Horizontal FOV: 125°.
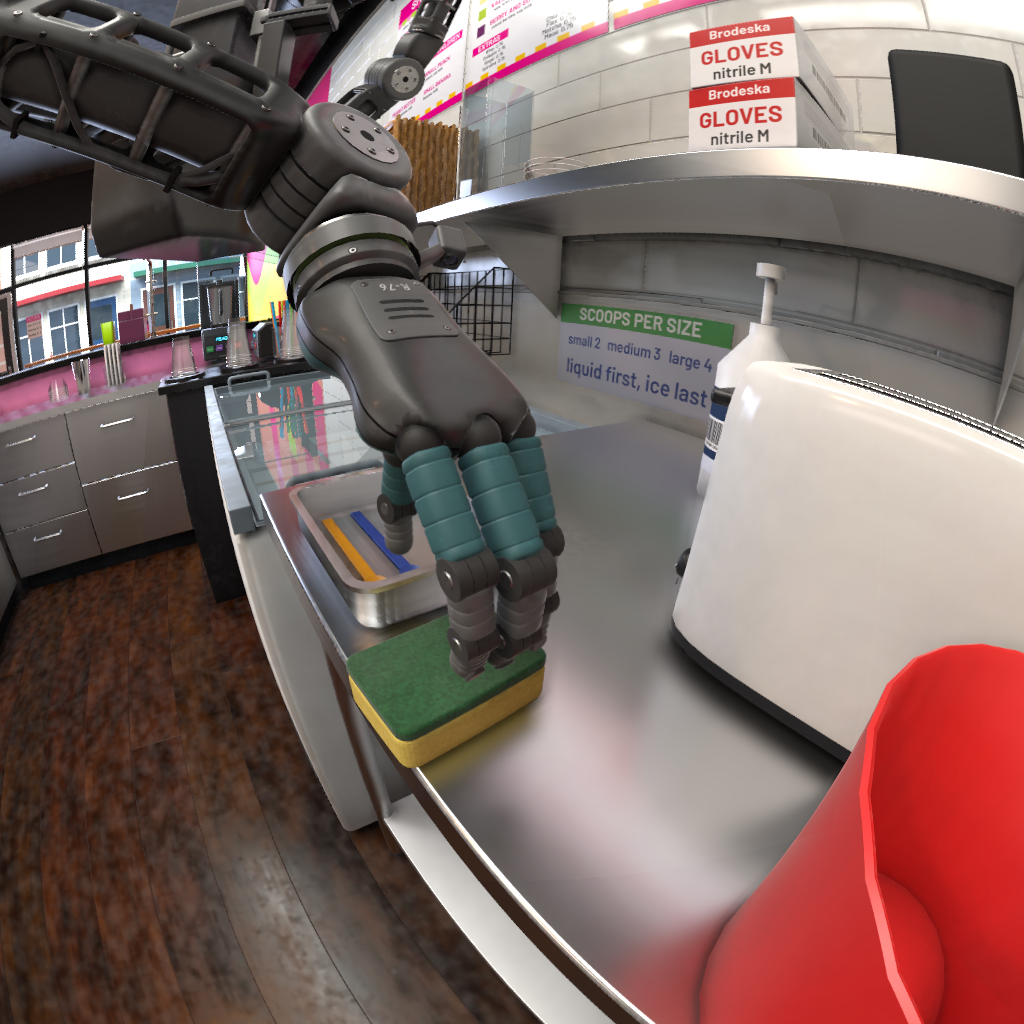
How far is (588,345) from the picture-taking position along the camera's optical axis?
0.941 metres

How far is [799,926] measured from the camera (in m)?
0.063

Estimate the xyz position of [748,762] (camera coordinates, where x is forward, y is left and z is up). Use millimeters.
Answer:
(208, -129, -136)

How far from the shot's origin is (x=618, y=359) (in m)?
0.888

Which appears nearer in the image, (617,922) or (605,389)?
(617,922)

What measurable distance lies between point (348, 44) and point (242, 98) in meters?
2.865

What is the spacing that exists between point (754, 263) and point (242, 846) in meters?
1.609

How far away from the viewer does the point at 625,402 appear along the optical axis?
90.7 centimetres

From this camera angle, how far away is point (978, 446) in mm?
125

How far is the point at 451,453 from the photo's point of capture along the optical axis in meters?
0.153

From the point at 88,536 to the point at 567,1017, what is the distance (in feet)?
8.283

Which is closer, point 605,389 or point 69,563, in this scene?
point 605,389

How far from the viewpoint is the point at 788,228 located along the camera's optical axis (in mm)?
487

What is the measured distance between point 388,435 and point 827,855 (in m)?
0.167

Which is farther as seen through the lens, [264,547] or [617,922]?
[264,547]

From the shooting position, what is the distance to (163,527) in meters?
1.867

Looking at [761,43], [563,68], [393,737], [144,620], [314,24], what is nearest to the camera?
[393,737]

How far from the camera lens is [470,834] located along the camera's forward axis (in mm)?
176

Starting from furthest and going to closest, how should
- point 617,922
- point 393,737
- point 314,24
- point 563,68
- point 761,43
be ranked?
point 563,68
point 314,24
point 761,43
point 393,737
point 617,922

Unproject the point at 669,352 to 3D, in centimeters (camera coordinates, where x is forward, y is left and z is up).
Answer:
(78.9, -28.7, 29.0)

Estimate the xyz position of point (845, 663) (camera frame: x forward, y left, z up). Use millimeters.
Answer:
(188, -169, -77)

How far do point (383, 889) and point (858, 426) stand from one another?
1158 millimetres

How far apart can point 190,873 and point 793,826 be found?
1260 millimetres
